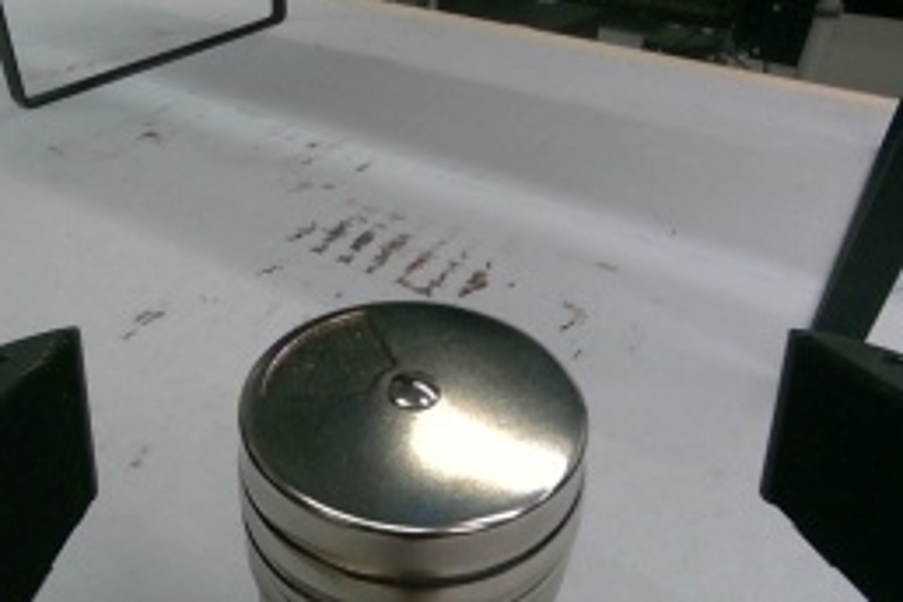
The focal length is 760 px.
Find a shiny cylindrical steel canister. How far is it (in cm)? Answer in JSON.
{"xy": [411, 411], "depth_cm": 8.9}
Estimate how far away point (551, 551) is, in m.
0.09
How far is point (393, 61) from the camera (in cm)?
43.6
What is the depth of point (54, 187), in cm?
30.5
